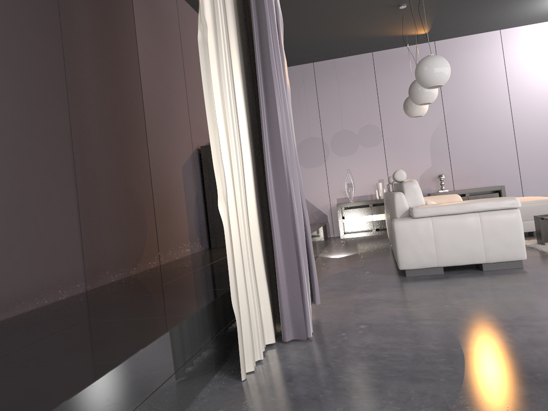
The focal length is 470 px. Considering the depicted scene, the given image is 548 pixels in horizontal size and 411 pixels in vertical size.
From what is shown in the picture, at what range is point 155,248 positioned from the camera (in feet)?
12.5

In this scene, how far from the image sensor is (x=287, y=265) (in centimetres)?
235

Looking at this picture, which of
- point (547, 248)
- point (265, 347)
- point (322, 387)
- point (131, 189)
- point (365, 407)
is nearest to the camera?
point (365, 407)

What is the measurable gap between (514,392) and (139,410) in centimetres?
118

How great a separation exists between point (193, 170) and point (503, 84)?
5.37 metres

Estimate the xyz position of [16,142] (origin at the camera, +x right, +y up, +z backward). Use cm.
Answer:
(-132, 21, -244)

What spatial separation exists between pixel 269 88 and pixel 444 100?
606 centimetres

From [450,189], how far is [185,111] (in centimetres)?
475

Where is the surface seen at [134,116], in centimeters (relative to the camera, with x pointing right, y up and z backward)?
(-109, 52, -372)

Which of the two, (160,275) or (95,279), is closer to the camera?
(95,279)

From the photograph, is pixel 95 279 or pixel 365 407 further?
pixel 95 279

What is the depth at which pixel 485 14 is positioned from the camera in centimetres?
674

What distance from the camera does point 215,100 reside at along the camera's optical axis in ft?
6.69

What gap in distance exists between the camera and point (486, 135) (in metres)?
7.53

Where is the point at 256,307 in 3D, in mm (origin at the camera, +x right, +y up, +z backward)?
(-78, -561, -2121)

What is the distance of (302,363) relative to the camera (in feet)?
6.67

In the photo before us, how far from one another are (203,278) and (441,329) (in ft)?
4.39

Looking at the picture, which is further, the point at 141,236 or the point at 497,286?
the point at 141,236

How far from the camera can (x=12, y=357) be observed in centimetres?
153

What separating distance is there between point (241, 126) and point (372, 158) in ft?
19.1

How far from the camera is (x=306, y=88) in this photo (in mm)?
8142

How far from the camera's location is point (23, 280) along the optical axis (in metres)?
2.37

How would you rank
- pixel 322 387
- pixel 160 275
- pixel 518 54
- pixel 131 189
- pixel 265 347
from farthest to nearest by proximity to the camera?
1. pixel 518 54
2. pixel 131 189
3. pixel 160 275
4. pixel 265 347
5. pixel 322 387
